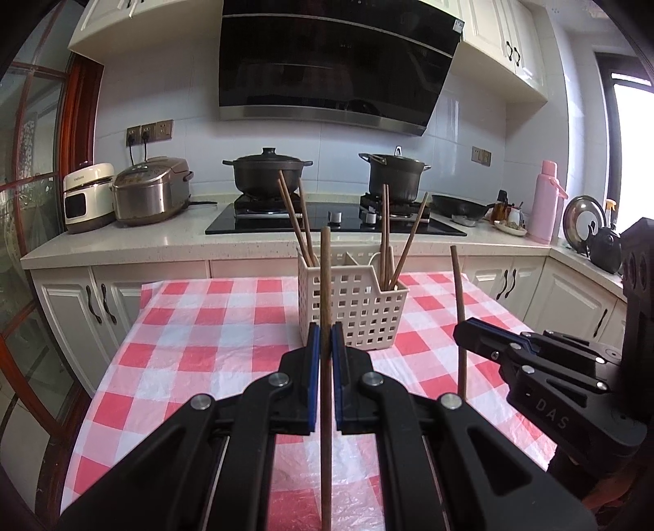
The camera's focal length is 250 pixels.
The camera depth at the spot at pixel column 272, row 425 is 66 millimetres.
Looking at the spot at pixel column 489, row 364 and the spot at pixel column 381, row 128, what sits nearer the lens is the spot at pixel column 489, row 364.
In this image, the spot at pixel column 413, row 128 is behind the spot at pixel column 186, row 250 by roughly 469 millimetres.
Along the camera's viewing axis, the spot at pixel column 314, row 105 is 851 millimetres out.
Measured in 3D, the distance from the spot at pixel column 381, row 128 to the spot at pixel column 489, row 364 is 1009 millimetres.
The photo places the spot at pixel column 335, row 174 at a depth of 1104 millimetres.
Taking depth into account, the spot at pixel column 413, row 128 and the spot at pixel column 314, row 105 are 465 millimetres apart.
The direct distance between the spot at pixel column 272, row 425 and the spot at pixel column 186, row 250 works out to 543 millimetres.
